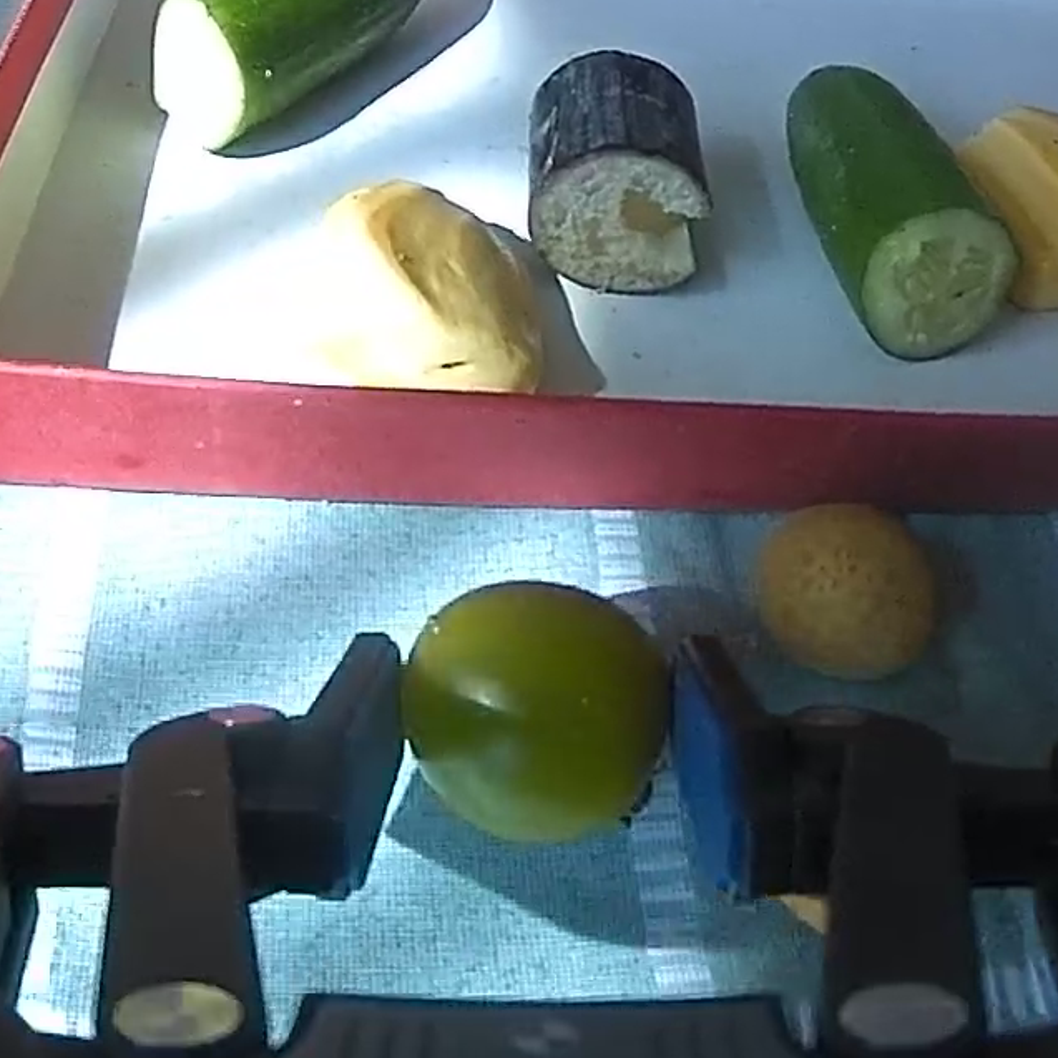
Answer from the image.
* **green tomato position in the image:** column 533, row 711
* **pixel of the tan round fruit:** column 844, row 587
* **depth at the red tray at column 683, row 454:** 195 millimeters
